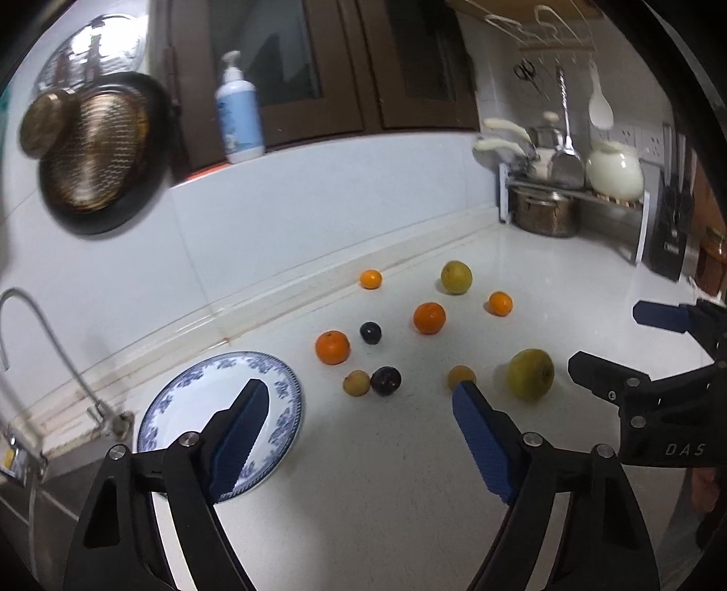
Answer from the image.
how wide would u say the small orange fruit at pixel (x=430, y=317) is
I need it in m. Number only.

0.040

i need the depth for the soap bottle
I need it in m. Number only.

0.279

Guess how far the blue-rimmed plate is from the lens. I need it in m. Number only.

0.305

